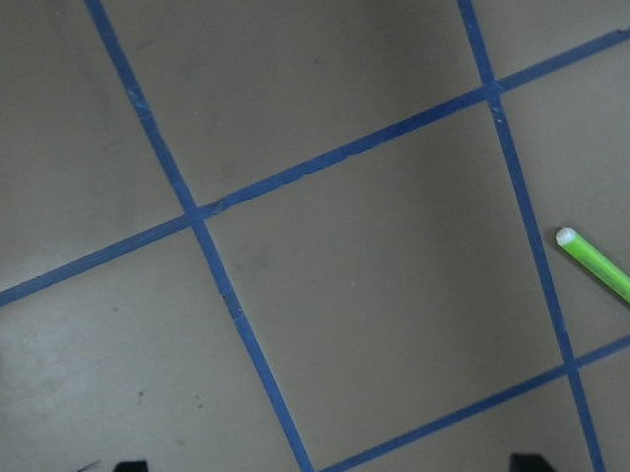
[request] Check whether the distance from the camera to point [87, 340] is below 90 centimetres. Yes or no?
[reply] Yes.
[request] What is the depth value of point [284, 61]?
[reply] 41.9 centimetres or so.
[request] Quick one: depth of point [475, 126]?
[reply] Approximately 45.3 centimetres.
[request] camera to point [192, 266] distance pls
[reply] It's about 43.6 centimetres away.
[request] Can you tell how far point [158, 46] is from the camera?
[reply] The depth is 40.2 centimetres.
